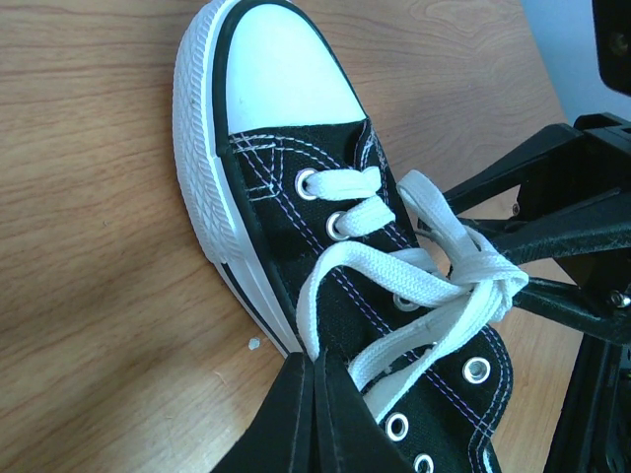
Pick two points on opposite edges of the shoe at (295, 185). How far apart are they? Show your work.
True size ≈ 16.3 cm
Endpoints: (179, 48), (497, 424)
Size in the image = √((497 - 179)² + (424 - 48)²) = 492 px
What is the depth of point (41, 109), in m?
0.110
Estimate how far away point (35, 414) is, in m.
0.094
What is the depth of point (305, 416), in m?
0.066
